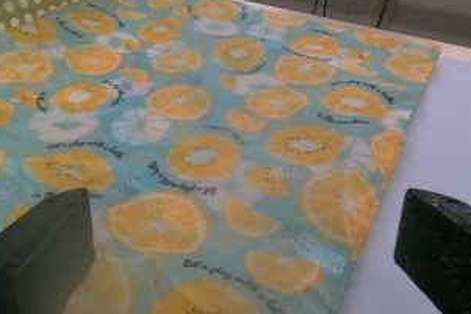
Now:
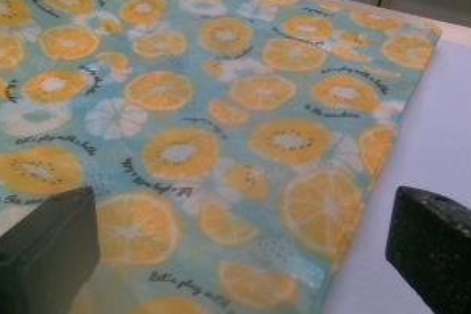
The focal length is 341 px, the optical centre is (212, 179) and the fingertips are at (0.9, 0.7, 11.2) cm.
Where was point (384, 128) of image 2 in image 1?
[393, 133]
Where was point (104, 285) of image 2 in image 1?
[140, 271]
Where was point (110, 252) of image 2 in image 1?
[144, 242]
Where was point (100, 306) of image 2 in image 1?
[138, 290]
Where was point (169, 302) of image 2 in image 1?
[203, 285]
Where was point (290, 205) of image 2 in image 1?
[309, 201]
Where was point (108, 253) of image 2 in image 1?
[143, 243]
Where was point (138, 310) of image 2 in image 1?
[174, 292]
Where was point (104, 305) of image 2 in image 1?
[141, 289]
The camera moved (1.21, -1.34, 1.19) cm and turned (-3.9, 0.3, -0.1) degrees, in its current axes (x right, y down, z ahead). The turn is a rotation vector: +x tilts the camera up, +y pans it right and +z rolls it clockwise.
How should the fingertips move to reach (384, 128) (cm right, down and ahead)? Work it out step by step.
Same point in image 1: (393, 133)
Lens distortion: small
With the camera's turn undone = (393, 133) rotated by (3.9, -0.3, 0.1) degrees = (393, 110)
Shift in y = 110 - 128 = -18 px
Pixels from centre = 110 - 179 = -69 px
Depth = (focal length · move down - pixels from centre · move ahead) / shift = (341 · (-1.34) - (-69) · 1.19) / (-18) = (-456.94 - (-82.11)) / (-18) = -374.83 / (-18) = 20.8 cm
Right of the camera = (x - centre x) · depth / focal length = (384 - 212) · 20.8 / 341 = 10.5 cm
Down from the camera = (y - centre y) · depth / focal length = (128 - 179) · 20.8 / 341 = -3.1 cm
From the fingertips = (right, down, depth) - fingertips = (10.5, -3.1, 20.8) - (0.9, 0.7, 11.2) = (9.6, -3.8, 9.6) cm
Would closing now pinch that exact spot? no
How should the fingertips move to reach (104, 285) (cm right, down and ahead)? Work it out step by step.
Same point in image 1: (140, 271)
Lens distortion: small
With the camera's turn undone = (140, 271) rotated by (3.9, -0.3, 0.1) degrees = (139, 246)
Shift in y = 246 - 285 = -39 px
Pixels from centre = 246 - 179 = 67 px
Depth = (focal length · move down - pixels from centre · move ahead) / shift = (341 · (-1.34) - 67 · 1.19) / (-39) = (-456.94 - 79.73) / (-39) = -536.67 / (-39) = 13.8 cm
Right of the camera = (x - centre x) · depth / focal length = (104 - 212) · 13.8 / 341 = -4.4 cm
Down from the camera = (y - centre y) · depth / focal length = (285 - 179) · 13.8 / 341 = 4.3 cm
From the fingertips = (right, down, depth) - fingertips = (-4.4, 4.3, 13.8) - (0.9, 0.7, 11.2) = (-5.3, 3.6, 2.6) cm
Would closing now pinch that exact spot? no
